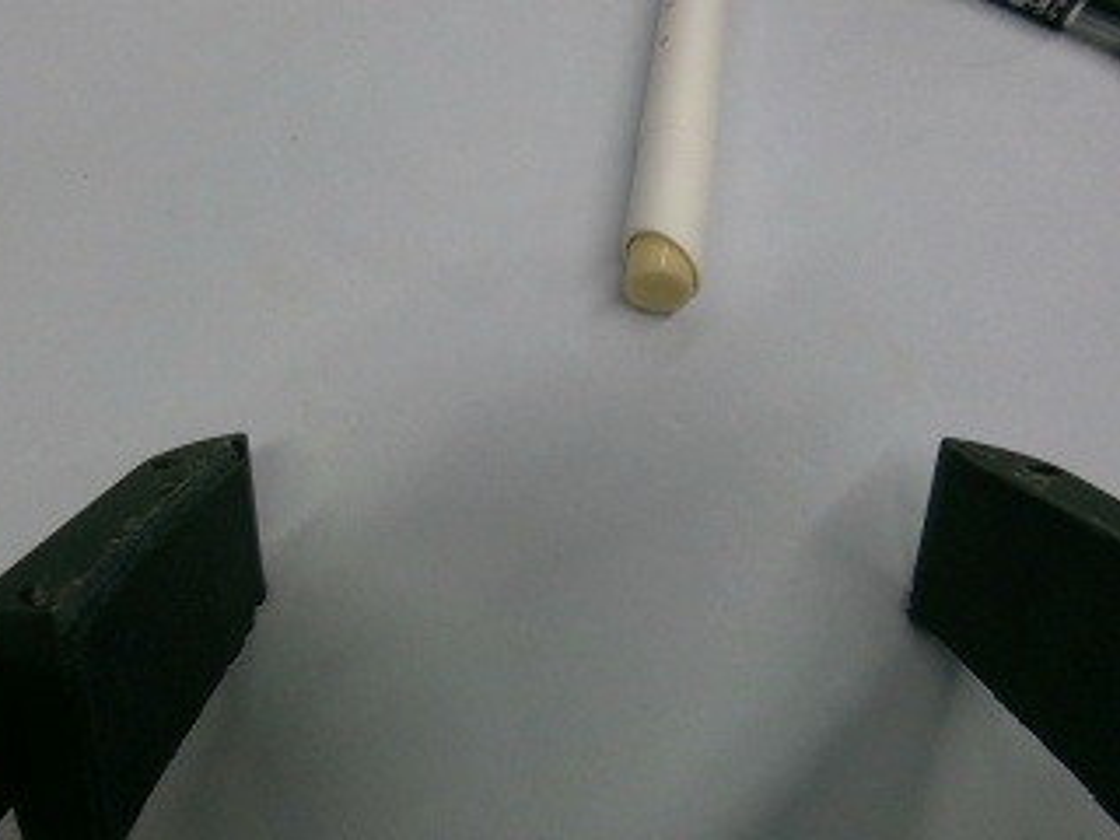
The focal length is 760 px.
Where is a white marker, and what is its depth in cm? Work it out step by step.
Location: (673, 145)
Edges: (639, 150), (712, 160)
Span in the image = √((712 − 639)² + (160 − 150)²) = 74 px
Physical span ≈ 1.2 cm
Depth = focal length × physical span ÷ span in the image = 760 × 1.2 ÷ 74 = 12.3 cm
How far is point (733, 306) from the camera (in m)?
0.124
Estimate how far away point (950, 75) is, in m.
0.146
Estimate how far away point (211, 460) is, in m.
0.080
